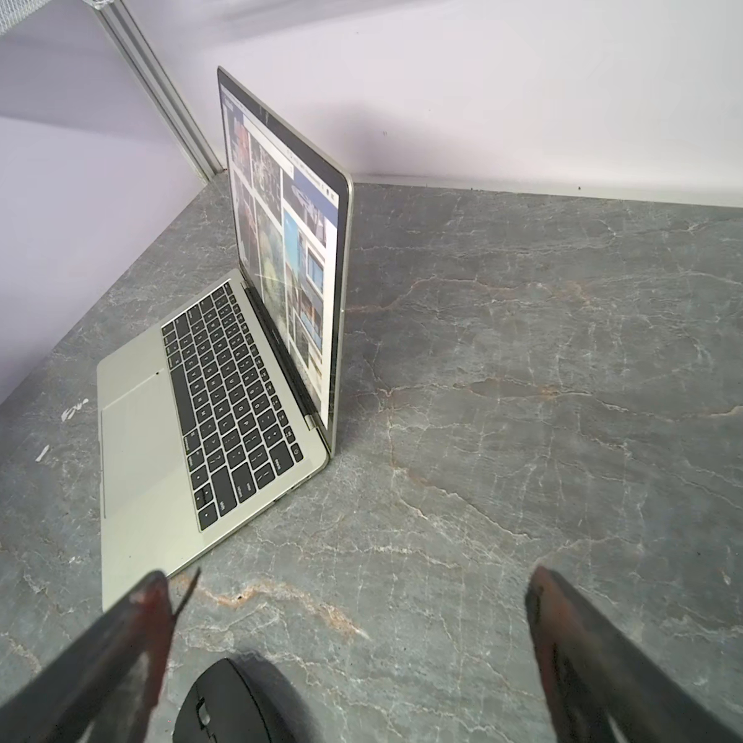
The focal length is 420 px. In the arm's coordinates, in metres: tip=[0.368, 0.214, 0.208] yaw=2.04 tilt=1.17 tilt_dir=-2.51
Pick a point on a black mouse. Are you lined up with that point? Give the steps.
Black mouse: pixel (233, 701)
Spot straight below the gripper: (470, 674)
Error right in the image ≈ -0.140 m
Error up in the image ≈ -0.012 m
Image right, in the arm's axes = (cos(yaw), sin(yaw)) = (cos(2.04), sin(2.04)) = (-0.452, 0.892)
Image up, in the arm's axes = (-sin(yaw), cos(yaw)) = (-0.892, -0.452)
Move = error right × image right + error up × image up = -0.140 × (-0.452, 0.892) + (-0.012) × (-0.892, -0.452) = (0.074, -0.119) m
New position = tip + move = (0.368, 0.214) + (0.074, -0.119) = (0.442, 0.095) m
Distance to move = √(0.074² + (-0.119)²) = 0.140 m
Lined up (within 0.02 m)? 0.140 ≥ 0.02, so no
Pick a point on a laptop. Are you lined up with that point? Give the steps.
Laptop: pixel (226, 399)
Spot straight below the gripper: (470, 674)
Error right in the image ≈ -0.201 m
Error up in the image ≈ 0.215 m
Image right, in the arm's axes = (cos(yaw), sin(yaw)) = (cos(2.04), sin(2.04)) = (-0.452, 0.892)
Image up, in the arm's axes = (-sin(yaw), cos(yaw)) = (-0.892, -0.452)
Move = error right × image right + error up × image up = -0.201 × (-0.452, 0.892) + 0.215 × (-0.892, -0.452) = (-0.101, -0.276) m
New position = tip + move = (0.368, 0.214) + (-0.101, -0.276) = (0.267, -0.062) m
Distance to move = √((-0.101)² + (-0.276)²) = 0.294 m
Lined up (within 0.02 m)? 0.294 ≥ 0.02, so no
